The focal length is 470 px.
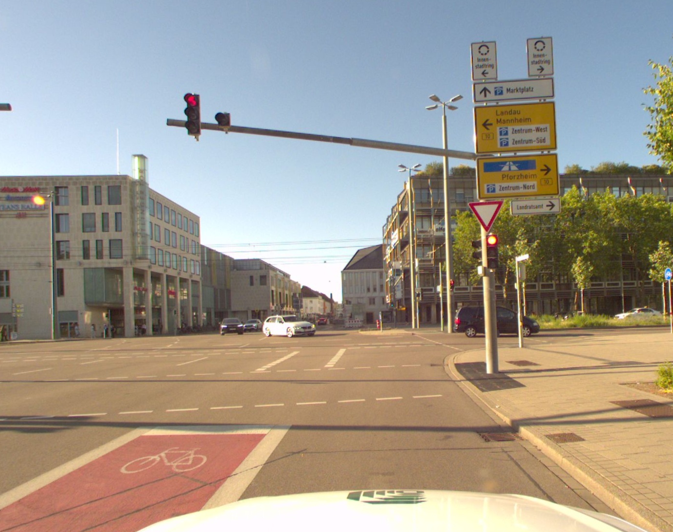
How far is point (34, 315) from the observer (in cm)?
6415

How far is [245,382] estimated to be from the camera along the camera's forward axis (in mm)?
10739

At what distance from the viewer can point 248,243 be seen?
114 feet

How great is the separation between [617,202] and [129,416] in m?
58.3

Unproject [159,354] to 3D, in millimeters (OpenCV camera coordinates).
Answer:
(-7402, 3761, 20552)

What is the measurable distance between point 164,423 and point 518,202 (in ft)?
28.6

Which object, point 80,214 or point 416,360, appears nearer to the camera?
point 416,360

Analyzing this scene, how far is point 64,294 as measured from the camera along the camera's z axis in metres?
64.4

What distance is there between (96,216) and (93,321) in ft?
45.6

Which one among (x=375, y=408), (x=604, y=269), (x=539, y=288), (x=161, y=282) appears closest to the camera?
(x=375, y=408)

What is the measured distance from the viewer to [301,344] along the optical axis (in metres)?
23.5

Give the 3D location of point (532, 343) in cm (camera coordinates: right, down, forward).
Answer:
(845, 329, 1931)

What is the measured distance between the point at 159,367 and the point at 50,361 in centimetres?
672

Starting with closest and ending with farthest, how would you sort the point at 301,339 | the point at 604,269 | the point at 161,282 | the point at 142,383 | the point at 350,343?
the point at 142,383 → the point at 350,343 → the point at 301,339 → the point at 604,269 → the point at 161,282

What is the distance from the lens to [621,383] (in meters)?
8.15

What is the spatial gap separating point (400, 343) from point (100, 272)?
179ft

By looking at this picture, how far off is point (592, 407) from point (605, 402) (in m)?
0.38

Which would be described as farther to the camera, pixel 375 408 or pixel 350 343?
pixel 350 343

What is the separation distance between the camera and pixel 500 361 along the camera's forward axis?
1307 centimetres

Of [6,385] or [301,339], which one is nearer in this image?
[6,385]

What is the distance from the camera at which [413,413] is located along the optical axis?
6869 mm

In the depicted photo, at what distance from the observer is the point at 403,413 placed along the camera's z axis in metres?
6.88

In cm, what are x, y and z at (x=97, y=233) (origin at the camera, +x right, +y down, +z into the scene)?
(-3064, -389, 6521)
